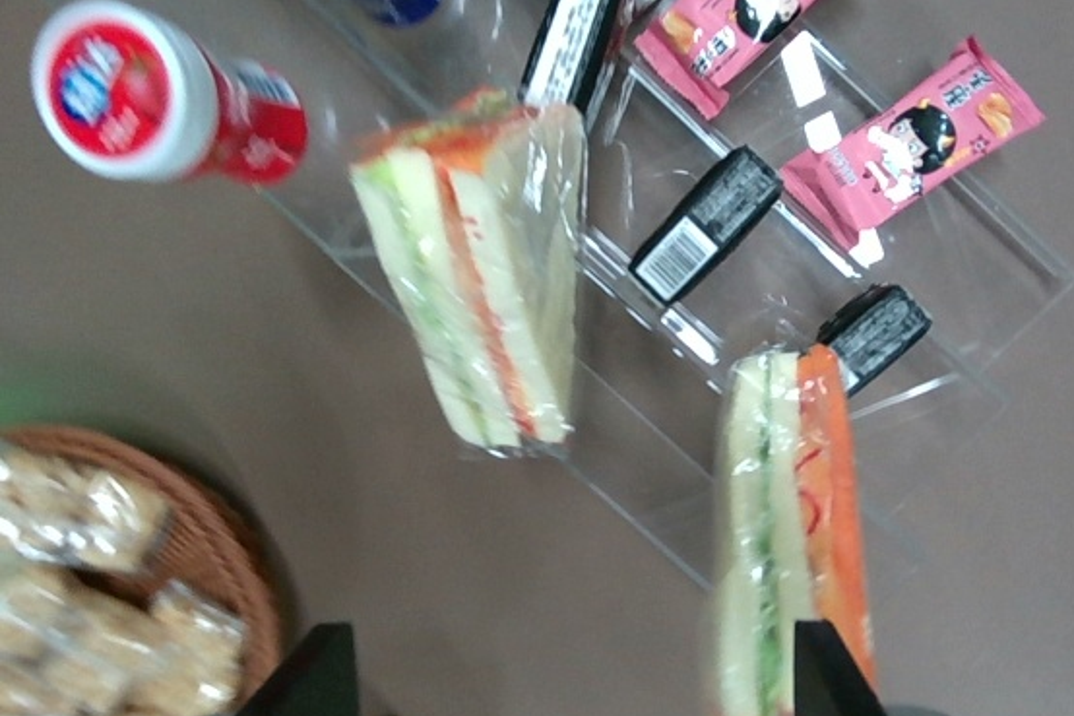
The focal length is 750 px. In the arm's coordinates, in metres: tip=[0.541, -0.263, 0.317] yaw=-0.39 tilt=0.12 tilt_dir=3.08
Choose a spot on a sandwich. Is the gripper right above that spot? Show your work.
Sandwich: at (472, 195)
Where the gripper would land: (674, 368)
Offset right in the picture ≈ -0.042 m
Offset up in the picture ≈ 0.093 m
Picture right, in the arm's axes = (cos(yaw), sin(yaw)) = (cos(-0.39), sin(-0.39)) = (0.925, -0.380)
Picture up, in the arm's axes = (-sin(yaw), cos(yaw)) = (0.380, 0.925)
Move = offset right × picture right + offset up × picture up = -0.042 × (0.925, -0.380) + 0.093 × (0.380, 0.925) = (-0.004, 0.102) m
New position = tip + move = (0.541, -0.263) + (-0.004, 0.102) = (0.537, -0.161) m
Length of the move = √((-0.004)² + 0.102²) = 0.102 m
Lined up (within 0.02 m)? 0.102 ≥ 0.02, so no
